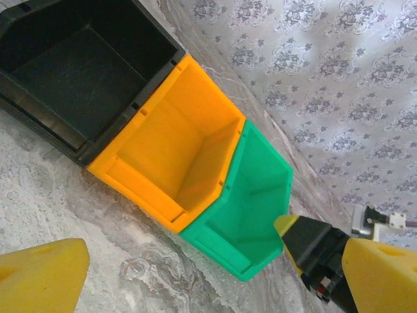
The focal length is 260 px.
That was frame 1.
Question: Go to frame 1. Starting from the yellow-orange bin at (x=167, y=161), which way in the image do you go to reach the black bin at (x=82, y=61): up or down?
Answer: up

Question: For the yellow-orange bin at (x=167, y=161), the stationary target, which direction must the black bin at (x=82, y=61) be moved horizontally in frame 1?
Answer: right

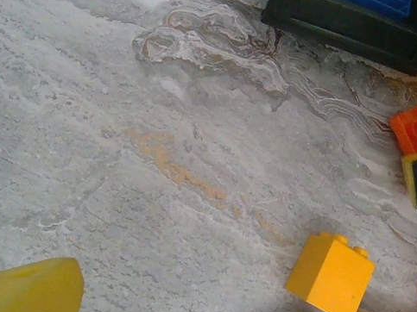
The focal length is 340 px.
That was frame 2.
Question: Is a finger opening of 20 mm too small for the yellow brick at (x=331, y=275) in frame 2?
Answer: yes

